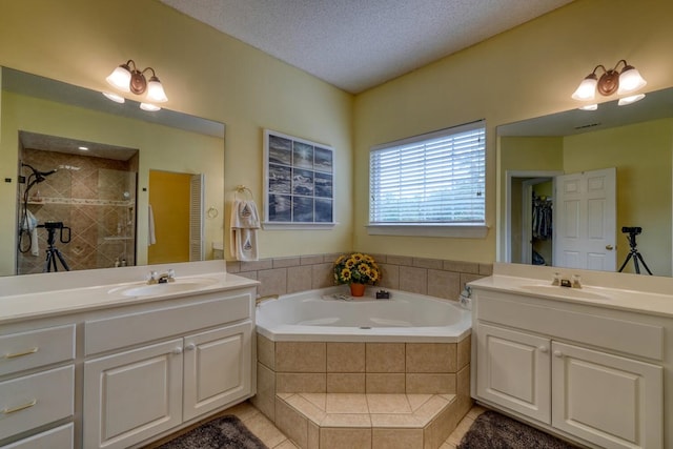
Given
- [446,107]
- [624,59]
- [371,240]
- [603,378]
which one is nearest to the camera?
[603,378]

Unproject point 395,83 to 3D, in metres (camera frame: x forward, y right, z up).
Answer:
(2.84, 0.57, 1.35)

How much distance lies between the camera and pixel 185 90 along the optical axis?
207 centimetres

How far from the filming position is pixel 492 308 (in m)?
1.79

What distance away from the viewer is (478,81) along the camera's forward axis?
7.63 feet

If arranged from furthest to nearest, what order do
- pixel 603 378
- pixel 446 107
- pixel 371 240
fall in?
pixel 371 240, pixel 446 107, pixel 603 378

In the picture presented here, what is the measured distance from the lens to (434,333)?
1.77 m

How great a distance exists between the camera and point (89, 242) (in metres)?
1.71

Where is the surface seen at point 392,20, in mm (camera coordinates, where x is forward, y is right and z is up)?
(2047, 390, 1414)

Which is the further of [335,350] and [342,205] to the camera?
[342,205]

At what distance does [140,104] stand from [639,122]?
9.98 ft

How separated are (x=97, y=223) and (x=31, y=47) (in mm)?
962

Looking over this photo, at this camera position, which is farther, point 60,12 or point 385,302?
point 385,302

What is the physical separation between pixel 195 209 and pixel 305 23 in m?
1.54

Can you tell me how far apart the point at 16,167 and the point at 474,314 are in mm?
2691

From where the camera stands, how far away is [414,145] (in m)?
2.76

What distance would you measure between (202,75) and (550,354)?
9.27 feet

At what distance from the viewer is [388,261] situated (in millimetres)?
2875

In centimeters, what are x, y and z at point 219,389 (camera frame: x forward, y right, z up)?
(173, -69, -96)

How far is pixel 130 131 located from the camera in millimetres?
1858

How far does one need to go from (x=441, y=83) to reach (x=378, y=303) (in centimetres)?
200

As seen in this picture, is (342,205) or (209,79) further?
(342,205)

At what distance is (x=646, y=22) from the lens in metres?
1.68
